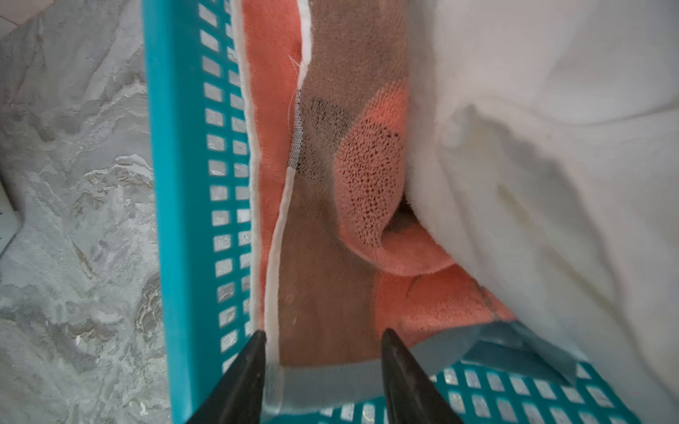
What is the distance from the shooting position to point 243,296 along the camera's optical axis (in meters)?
0.115

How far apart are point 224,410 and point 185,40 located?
0.386 ft

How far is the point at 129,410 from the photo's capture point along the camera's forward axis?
26.0 centimetres

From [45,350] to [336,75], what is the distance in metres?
0.475

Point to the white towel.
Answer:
(551, 147)

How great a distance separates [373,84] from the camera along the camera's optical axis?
0.100 m

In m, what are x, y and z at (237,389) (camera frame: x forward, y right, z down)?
(0.061, -0.022, 0.044)

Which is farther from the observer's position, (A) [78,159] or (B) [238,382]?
(A) [78,159]

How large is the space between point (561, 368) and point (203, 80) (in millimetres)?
212

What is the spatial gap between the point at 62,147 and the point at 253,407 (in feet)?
1.233

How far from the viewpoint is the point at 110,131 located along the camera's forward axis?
0.252 metres

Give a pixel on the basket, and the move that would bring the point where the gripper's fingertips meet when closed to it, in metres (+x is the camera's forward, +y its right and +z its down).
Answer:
[184,184], offset (-0.002, -0.054, -0.059)

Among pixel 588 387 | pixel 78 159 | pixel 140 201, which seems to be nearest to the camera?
pixel 588 387

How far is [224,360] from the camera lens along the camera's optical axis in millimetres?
104

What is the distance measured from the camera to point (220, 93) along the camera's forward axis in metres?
0.107

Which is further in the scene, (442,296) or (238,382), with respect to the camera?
(442,296)

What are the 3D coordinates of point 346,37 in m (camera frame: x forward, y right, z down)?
(0.102, 0.009, -0.069)

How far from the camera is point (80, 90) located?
0.265 meters

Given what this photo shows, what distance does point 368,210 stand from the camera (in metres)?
0.111
